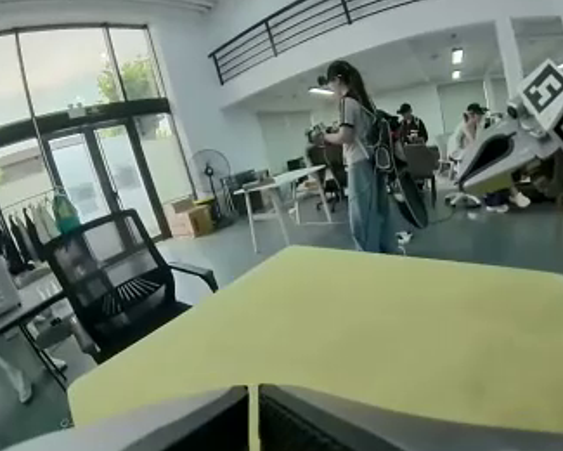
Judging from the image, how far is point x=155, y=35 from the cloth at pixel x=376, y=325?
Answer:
6.13 m.
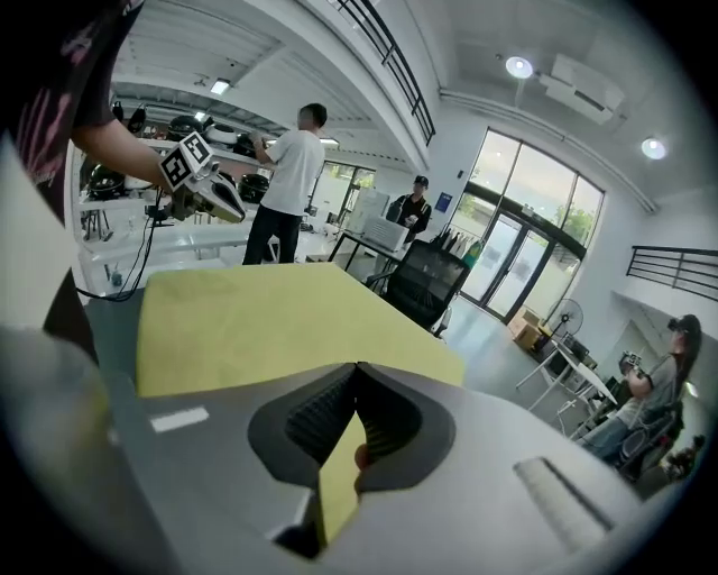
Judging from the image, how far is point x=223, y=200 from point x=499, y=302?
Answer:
4.96 m.
